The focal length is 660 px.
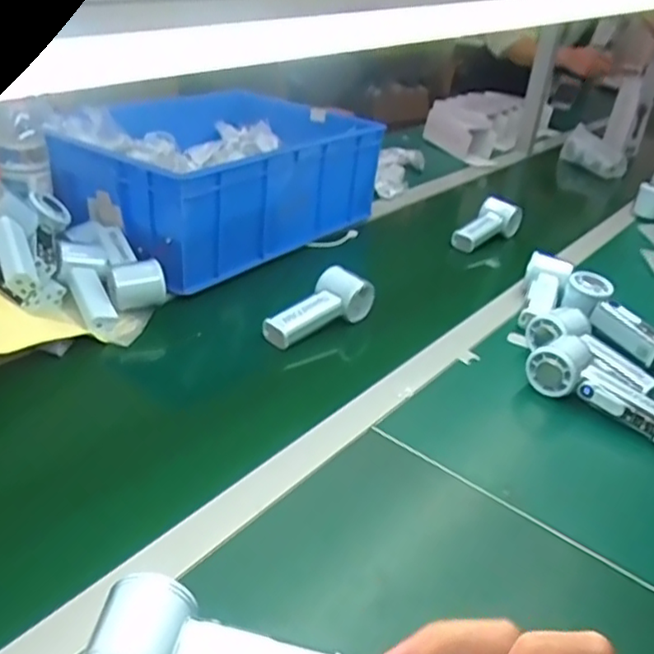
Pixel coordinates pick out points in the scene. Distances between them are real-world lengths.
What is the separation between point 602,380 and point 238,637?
0.499 m

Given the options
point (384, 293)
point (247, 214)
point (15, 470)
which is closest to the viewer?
point (15, 470)

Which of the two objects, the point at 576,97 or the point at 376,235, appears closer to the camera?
the point at 376,235

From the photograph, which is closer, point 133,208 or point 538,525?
point 538,525

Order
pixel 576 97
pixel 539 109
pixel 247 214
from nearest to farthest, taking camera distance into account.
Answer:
1. pixel 247 214
2. pixel 539 109
3. pixel 576 97

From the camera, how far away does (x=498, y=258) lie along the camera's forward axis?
1255 millimetres

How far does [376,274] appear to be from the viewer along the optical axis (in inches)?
51.07

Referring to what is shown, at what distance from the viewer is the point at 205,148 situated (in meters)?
1.222

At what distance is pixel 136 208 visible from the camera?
861 millimetres

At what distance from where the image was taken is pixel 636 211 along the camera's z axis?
138.0cm

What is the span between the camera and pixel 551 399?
0.745 meters

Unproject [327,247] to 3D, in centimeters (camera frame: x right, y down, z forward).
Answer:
(0.1, -13.3, 110.0)

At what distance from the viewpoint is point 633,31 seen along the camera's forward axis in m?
1.627

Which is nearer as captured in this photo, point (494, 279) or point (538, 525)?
point (538, 525)

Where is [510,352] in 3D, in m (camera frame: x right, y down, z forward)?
(0.232, 0.032, 0.832)

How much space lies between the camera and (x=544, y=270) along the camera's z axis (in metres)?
0.929

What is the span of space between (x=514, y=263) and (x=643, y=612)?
0.817 meters

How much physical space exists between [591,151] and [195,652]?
1.740m

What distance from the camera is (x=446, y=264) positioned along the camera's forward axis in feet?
4.213

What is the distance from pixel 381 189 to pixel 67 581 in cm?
91.0

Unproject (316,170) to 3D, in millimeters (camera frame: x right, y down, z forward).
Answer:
(-16, -247, 1037)

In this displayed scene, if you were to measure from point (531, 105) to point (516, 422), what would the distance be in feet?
4.467

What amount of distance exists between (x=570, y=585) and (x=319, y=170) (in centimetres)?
71.4
